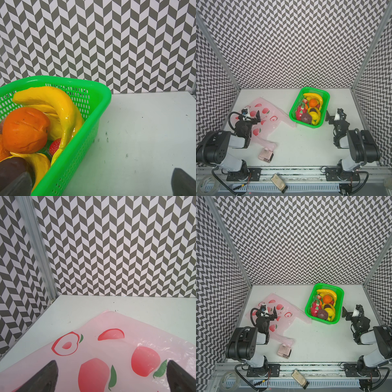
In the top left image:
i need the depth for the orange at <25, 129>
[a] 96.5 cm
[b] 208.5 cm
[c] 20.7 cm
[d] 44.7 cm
[c]
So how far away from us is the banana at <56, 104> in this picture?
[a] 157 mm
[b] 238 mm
[b]
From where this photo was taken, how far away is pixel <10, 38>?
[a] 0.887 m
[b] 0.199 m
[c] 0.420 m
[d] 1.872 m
[c]
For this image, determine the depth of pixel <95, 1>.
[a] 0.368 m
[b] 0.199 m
[a]
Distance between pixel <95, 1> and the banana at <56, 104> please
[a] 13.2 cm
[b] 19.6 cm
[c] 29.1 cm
[c]
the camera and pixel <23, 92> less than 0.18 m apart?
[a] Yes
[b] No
[b]
